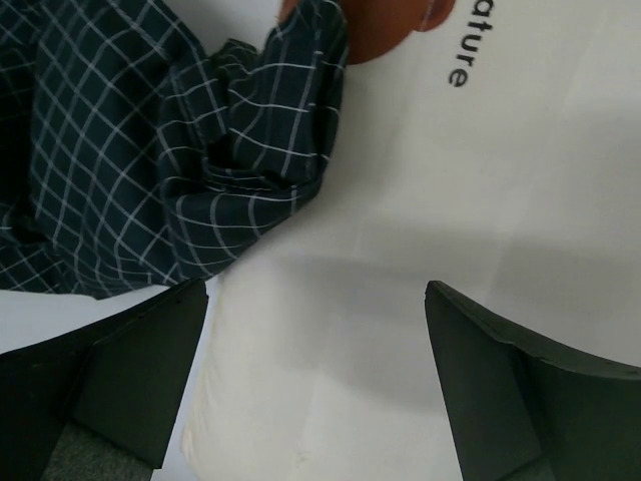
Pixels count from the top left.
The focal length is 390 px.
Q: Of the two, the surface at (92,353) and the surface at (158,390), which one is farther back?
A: The surface at (158,390).
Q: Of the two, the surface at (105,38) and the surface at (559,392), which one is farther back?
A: The surface at (105,38).
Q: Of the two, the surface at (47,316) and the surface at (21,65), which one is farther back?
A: The surface at (47,316).
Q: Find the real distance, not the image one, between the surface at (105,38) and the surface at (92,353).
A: 7.9 inches.
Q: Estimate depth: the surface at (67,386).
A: 2.9 inches.
